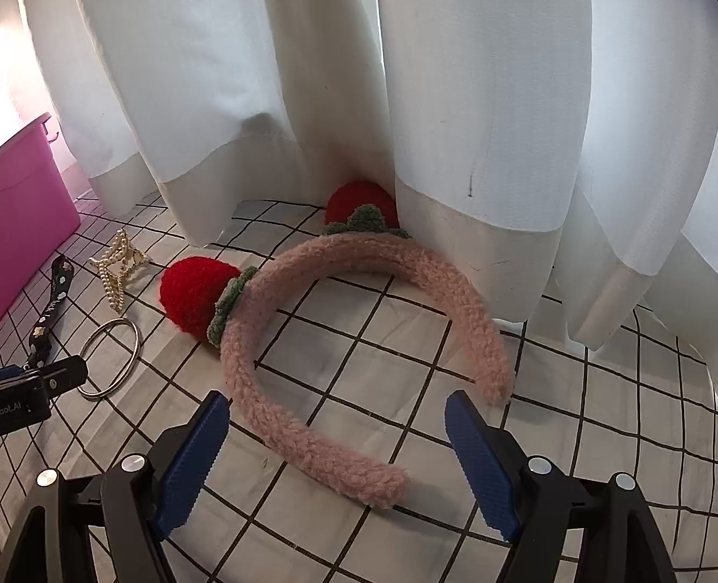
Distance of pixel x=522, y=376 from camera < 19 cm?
Yes.
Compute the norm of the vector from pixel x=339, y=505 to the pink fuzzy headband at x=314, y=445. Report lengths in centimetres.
2.8 cm.
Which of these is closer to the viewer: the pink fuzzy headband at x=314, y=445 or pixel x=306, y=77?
The pink fuzzy headband at x=314, y=445.
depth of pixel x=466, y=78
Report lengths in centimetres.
10.4 cm.
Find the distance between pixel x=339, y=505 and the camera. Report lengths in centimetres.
11.3 cm.
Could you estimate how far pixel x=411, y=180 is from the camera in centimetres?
17.5 cm.
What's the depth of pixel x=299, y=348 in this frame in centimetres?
17.1 cm.
